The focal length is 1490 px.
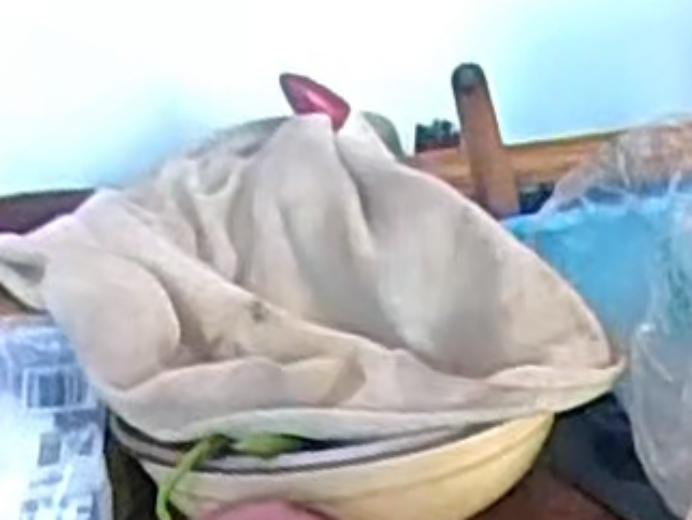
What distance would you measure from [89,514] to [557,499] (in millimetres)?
234

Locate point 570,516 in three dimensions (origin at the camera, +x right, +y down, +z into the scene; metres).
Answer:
(0.113, 0.129, 0.742)

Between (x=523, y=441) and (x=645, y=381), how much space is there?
76mm

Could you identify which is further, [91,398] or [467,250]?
[467,250]

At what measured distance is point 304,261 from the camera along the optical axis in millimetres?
883

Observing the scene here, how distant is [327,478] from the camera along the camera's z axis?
0.684 m

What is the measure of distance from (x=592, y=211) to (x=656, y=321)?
3.93 inches

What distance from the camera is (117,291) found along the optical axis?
2.528 feet

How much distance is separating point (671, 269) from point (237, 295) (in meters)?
0.238

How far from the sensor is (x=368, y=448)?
0.688 meters

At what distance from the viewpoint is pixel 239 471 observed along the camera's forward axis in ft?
2.292

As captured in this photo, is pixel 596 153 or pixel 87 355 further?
pixel 596 153

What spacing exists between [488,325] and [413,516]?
6.08 inches

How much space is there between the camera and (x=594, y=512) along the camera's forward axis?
0.740m

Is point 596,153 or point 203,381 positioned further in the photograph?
point 596,153

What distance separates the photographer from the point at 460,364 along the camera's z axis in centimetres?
86.1

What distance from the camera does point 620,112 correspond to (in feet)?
4.814

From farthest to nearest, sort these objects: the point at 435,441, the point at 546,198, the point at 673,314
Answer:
the point at 546,198 > the point at 673,314 > the point at 435,441

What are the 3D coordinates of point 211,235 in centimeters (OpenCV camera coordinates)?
(-8.4, -1.5, 93.9)

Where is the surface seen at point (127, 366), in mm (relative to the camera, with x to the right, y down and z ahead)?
(-110, 54, 759)

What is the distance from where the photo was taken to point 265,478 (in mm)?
690

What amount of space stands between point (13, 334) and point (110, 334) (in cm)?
4.7

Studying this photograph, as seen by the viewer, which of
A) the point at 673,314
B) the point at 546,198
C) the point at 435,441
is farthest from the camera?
the point at 546,198
